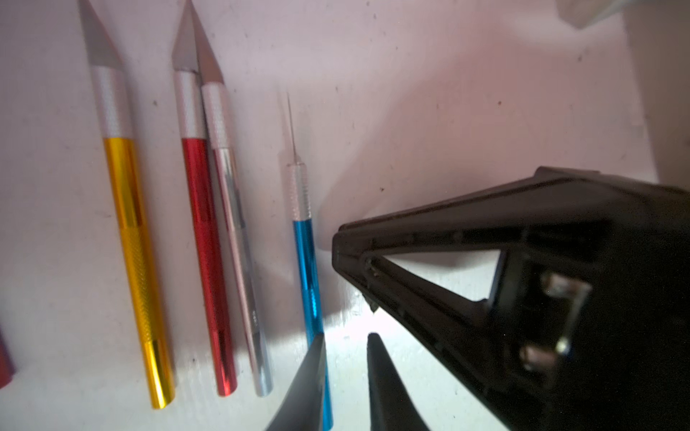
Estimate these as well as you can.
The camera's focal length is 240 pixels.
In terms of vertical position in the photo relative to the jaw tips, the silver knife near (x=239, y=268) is further up.
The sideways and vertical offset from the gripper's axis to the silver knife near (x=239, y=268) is 0.04 m to the left and 0.03 m up.
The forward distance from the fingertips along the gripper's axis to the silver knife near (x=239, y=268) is 0.01 m.
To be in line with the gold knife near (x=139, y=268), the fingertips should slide 0.07 m to the left.
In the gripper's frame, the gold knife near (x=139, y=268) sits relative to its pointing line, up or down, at 0.03 m up.
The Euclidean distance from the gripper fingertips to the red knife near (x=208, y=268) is 0.06 m.
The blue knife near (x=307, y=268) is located 0.03 m from the end effector's fingertips.
